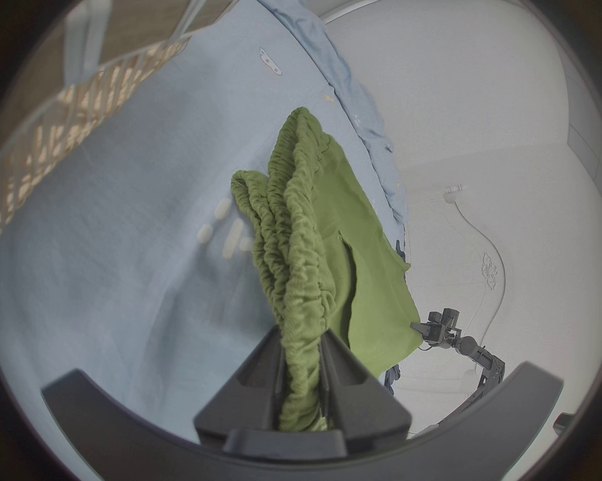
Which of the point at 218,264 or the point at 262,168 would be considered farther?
the point at 262,168

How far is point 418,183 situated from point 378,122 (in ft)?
3.545

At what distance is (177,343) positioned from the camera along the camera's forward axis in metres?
0.064

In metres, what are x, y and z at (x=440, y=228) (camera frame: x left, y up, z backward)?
(-0.975, 0.087, -0.911)

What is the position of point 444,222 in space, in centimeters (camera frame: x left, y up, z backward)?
(-101.3, 12.7, -90.7)

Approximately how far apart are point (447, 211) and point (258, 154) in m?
1.372

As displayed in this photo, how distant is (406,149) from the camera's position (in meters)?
1.295

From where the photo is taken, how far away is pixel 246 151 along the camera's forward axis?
11.4cm

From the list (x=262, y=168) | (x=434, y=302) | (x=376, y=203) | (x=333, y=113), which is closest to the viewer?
(x=262, y=168)

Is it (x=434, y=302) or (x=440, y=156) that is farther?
(x=440, y=156)

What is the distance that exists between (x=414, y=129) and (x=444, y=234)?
38.76 inches

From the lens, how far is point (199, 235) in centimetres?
8.2

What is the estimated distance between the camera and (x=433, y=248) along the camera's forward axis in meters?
0.892

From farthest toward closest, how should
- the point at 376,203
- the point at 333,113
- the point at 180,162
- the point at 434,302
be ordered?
the point at 434,302 > the point at 376,203 > the point at 333,113 > the point at 180,162

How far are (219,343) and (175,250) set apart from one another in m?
0.061

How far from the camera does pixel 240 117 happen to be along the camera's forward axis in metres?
0.111

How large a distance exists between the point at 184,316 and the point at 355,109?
0.597 metres

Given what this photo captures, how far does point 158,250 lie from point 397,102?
5.386 ft

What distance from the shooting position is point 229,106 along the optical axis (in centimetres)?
10.2

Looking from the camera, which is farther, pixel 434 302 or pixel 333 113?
pixel 434 302

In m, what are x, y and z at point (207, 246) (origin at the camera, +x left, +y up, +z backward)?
(0.054, -0.003, -0.085)

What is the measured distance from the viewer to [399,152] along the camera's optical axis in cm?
135.2

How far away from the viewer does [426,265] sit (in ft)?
2.864
